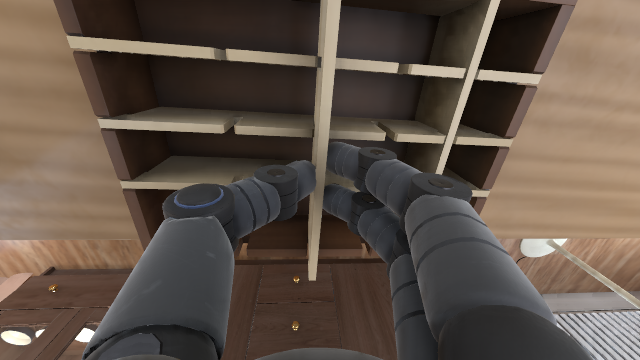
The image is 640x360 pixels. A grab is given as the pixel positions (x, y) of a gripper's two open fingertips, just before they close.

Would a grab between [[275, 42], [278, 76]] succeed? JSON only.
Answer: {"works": true}

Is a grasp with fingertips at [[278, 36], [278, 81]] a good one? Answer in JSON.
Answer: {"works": true}

